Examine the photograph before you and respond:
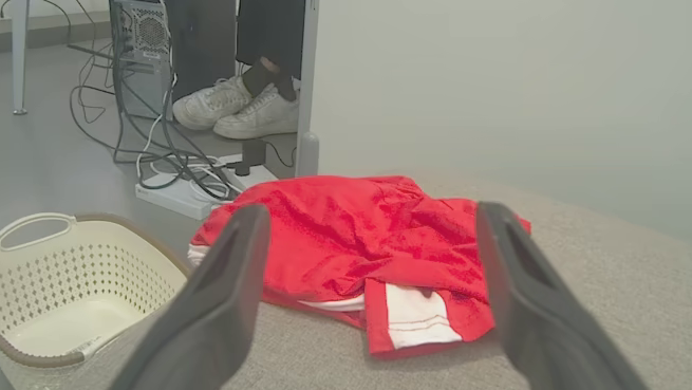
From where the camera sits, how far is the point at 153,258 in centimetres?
80.1

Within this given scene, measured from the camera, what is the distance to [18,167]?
1.37 m

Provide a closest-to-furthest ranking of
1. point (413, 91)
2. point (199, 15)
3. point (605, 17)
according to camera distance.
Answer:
point (605, 17) < point (413, 91) < point (199, 15)

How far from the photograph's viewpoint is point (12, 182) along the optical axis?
51.54 inches

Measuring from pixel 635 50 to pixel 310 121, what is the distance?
0.56m

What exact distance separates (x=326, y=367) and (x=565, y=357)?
260 mm

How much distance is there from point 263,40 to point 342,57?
2.143 feet

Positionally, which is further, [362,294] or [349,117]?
[349,117]

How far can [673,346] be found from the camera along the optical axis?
13.02 inches

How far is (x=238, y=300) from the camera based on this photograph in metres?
0.09

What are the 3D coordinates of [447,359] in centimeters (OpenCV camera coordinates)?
(6.0, 9.8, 31.9)

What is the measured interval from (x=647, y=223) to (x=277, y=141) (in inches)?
40.31

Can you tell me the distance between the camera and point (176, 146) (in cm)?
148.0

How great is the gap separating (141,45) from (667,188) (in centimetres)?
126.7

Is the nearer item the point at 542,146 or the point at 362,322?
the point at 362,322

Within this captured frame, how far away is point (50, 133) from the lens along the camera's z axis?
1550mm

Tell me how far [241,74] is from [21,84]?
0.68 metres

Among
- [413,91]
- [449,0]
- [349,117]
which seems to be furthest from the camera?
[349,117]

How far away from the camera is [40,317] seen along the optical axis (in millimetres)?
845

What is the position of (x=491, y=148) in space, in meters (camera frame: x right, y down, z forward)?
(0.235, -0.074, 0.833)

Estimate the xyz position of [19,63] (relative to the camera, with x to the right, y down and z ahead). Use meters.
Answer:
(-0.958, -0.384, 1.548)

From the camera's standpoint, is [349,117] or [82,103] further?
[82,103]

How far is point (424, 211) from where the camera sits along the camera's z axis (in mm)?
400
